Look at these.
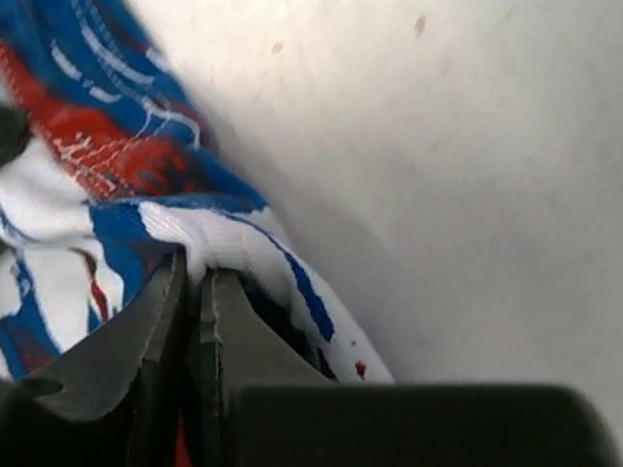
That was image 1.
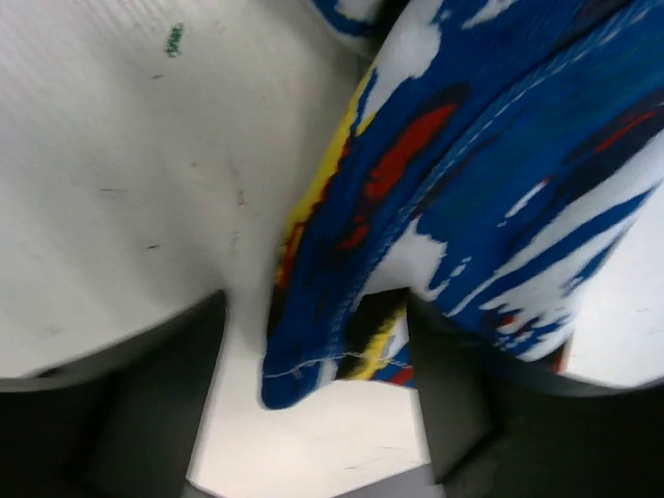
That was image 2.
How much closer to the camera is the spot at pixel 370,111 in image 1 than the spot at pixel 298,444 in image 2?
6.7 centimeters
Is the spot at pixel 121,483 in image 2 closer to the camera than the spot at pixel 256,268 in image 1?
yep
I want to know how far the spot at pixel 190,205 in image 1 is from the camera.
15.3 centimeters
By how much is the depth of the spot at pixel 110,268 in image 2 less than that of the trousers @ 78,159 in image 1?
4.0 centimeters
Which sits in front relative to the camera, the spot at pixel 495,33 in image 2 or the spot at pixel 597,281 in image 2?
the spot at pixel 495,33 in image 2
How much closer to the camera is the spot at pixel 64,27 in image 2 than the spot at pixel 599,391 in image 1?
5.1 centimeters
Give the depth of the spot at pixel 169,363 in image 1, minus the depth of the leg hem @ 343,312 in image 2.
-6.3 centimeters
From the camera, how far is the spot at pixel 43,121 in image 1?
18.1 centimeters
